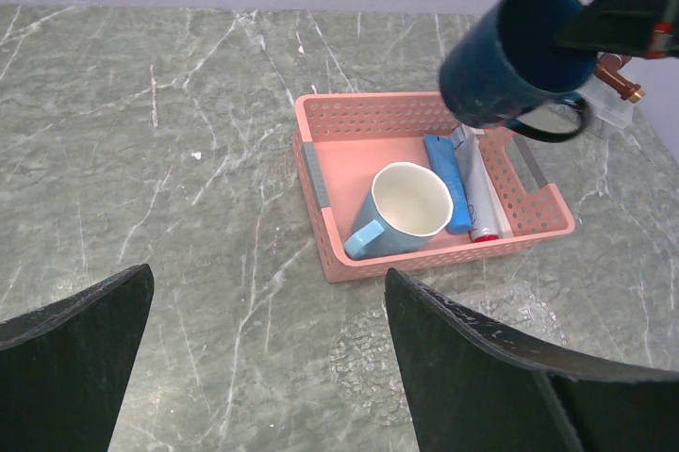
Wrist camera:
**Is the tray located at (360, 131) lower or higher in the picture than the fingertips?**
higher

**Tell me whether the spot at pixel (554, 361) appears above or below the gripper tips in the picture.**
below

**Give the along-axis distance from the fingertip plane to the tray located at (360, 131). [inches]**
14.2

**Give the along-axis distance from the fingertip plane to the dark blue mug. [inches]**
7.4

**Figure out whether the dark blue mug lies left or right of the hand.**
right

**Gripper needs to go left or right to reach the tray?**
right

